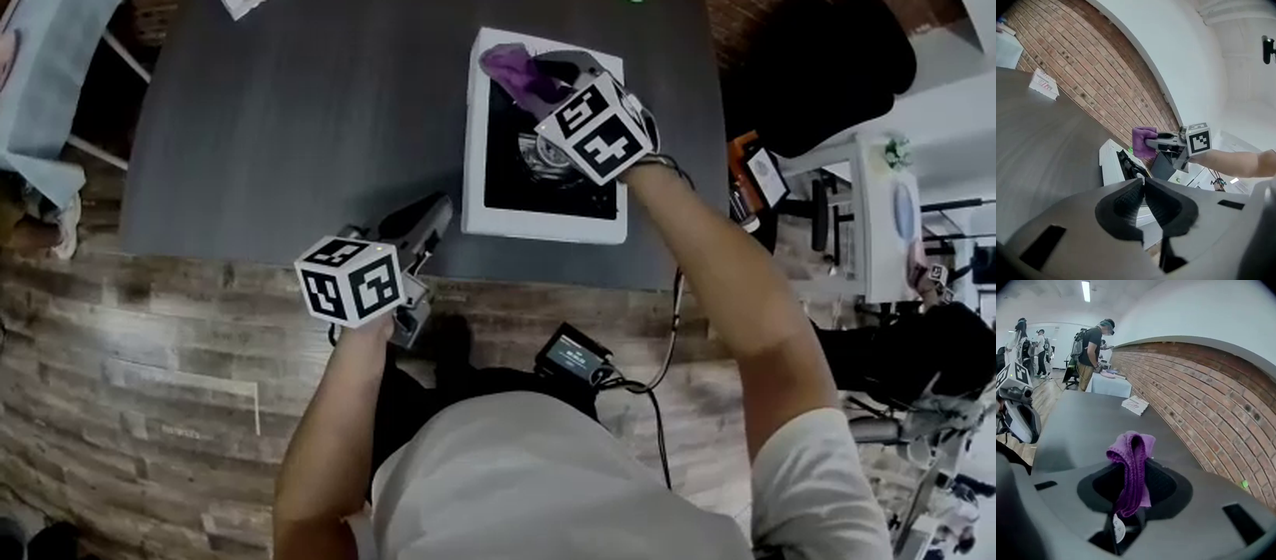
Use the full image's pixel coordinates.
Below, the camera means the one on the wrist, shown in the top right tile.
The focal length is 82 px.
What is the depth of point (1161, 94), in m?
0.825
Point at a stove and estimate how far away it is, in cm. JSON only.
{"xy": [1109, 165], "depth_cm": 25.0}
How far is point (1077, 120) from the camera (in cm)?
38.9
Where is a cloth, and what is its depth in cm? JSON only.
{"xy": [1142, 141], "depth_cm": 26.2}
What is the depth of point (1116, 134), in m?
0.805
